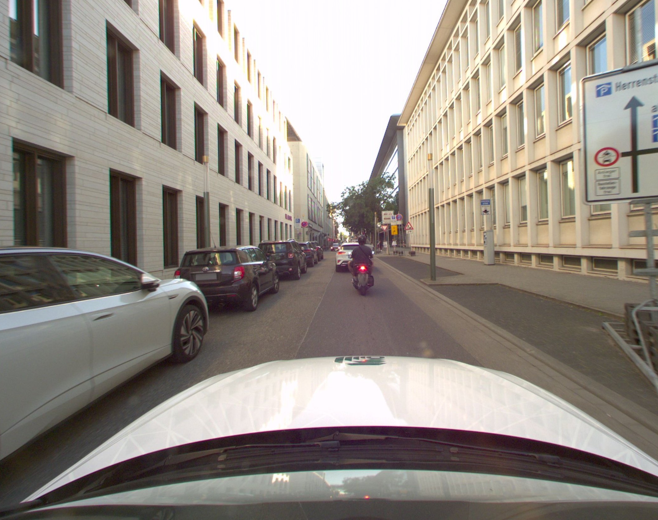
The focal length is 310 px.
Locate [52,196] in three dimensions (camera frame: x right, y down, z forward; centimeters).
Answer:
(-661, -154, 791)

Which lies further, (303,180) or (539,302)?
(303,180)

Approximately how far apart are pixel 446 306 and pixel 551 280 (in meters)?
4.31

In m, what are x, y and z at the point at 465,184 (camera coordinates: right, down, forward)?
(8.31, -4.51, 17.65)

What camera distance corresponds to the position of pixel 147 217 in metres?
10.5

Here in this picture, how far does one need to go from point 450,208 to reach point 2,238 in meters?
20.6

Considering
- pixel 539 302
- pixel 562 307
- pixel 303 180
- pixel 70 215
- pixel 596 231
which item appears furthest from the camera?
pixel 303 180

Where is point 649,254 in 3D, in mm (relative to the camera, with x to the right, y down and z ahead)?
(7702, -106, 6697)

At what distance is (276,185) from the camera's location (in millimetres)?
29209

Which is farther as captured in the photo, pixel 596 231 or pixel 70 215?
pixel 596 231

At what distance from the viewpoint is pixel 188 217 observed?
13.1 meters

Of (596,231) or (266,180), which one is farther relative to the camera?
(266,180)

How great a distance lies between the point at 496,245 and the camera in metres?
14.2

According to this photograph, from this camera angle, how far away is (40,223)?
7405 mm

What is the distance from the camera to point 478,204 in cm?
1619

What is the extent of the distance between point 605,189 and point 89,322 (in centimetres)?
572

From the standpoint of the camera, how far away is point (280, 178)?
99.7 ft

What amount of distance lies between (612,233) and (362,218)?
5053cm

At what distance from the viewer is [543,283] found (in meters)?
8.27

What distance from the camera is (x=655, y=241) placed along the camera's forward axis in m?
6.76

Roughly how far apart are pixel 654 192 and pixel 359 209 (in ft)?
151

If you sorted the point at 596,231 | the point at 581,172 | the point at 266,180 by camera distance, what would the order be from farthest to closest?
the point at 266,180, the point at 596,231, the point at 581,172

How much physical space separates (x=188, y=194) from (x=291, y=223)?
75.4 ft
